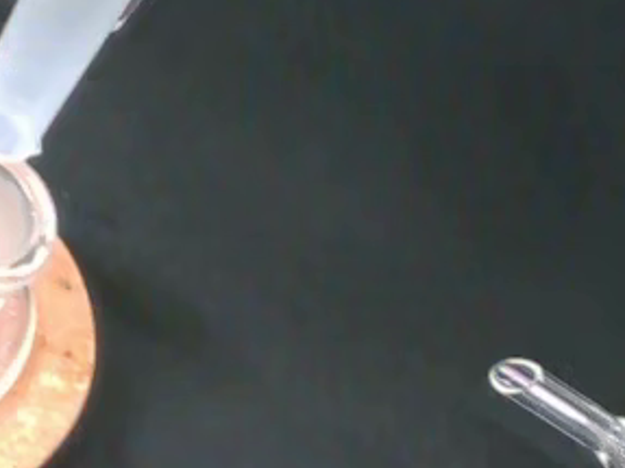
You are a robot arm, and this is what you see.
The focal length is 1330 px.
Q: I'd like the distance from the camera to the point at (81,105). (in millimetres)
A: It's 336 mm away.
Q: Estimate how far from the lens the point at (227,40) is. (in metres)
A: 0.366 m or so.
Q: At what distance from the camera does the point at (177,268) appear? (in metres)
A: 0.327 m from the camera.
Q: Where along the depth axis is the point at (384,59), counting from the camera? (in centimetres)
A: 39.0 cm, roughly.
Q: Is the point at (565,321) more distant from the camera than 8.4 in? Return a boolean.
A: true
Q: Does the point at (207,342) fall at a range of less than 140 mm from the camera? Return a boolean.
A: false
